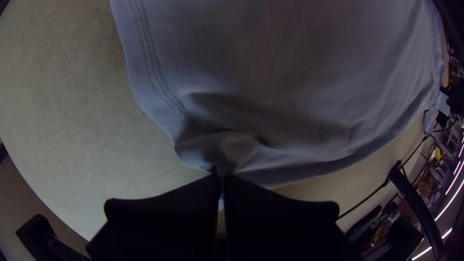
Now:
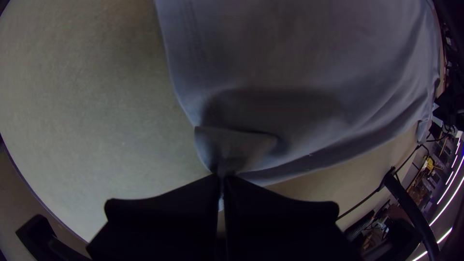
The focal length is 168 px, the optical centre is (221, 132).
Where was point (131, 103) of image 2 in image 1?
[105, 113]
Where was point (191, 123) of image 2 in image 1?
[161, 128]
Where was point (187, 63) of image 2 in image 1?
[147, 69]
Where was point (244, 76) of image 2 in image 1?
[207, 76]
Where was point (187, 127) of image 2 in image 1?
[157, 132]
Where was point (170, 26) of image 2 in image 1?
[128, 35]
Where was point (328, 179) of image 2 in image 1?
[324, 178]
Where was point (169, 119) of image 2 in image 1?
[141, 125]
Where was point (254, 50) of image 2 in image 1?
[214, 46]
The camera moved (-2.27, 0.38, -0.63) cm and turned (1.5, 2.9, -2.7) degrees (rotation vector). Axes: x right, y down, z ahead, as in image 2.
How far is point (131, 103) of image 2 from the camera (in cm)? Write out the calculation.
In image 1: (105, 113)
Lens distortion: too large to triangulate
Depth by eye ≈ 9.2 cm
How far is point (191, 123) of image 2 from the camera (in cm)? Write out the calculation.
In image 1: (161, 128)
Lens distortion: small
Without the rotation = (161, 128) rotated by (-1.5, -2.9, 2.7) degrees = (151, 129)
Shift in x = 151 − 191 = -40 px
Pixels from centre = 151 − 221 = -70 px
Depth = (focal length × move right − pixels from centre × move ahead) / shift = (168 × (-2.27) − (-70) × (-0.63)) / (-40) = (-381.36 − 44.1) / (-40) = -425.46 / (-40) = 10.6 cm
